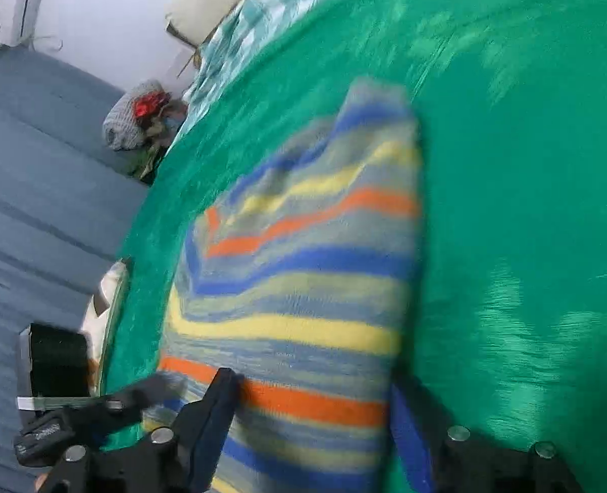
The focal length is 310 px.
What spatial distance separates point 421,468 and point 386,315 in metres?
0.050

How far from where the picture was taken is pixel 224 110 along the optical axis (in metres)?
0.617

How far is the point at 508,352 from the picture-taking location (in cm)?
7.2

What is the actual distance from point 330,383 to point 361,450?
2.5 centimetres

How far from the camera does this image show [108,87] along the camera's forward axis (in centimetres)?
180.5

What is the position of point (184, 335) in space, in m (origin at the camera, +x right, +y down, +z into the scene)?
(-0.075, 0.054, 0.180)

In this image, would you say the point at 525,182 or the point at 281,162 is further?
the point at 281,162

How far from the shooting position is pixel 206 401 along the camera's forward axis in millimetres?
88

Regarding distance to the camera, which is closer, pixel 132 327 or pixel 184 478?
pixel 184 478

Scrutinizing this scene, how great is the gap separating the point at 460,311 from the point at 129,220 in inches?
80.03

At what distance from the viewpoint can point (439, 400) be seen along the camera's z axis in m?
0.082

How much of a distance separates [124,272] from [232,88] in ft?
1.713

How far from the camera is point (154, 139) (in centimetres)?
194.0

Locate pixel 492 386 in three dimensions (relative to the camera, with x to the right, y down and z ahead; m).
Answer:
(0.055, 0.038, 0.071)

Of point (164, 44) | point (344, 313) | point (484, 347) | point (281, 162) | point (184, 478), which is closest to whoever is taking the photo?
point (184, 478)

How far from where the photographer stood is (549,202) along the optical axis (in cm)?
7.6

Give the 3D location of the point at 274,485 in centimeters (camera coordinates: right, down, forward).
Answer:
(-1.1, 8.4, 8.7)

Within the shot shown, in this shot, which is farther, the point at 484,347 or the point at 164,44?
the point at 164,44

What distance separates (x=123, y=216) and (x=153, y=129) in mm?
645

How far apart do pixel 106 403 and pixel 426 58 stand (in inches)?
11.46

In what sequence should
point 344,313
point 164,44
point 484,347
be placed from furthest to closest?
point 164,44 → point 344,313 → point 484,347

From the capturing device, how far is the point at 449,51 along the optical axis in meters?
0.146

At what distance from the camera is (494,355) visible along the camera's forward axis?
0.245 feet
